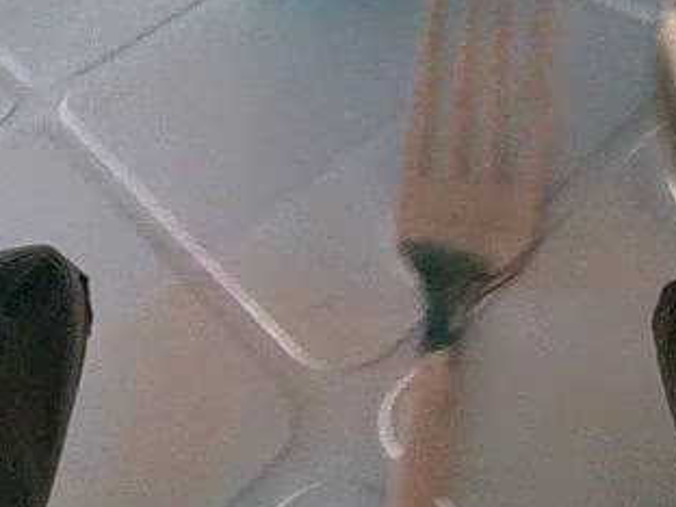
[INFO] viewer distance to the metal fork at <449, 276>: 0.14 metres.
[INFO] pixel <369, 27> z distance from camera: 0.19 metres.
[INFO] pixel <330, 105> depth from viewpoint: 0.17 metres.
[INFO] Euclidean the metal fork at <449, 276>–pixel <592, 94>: 0.05 metres.
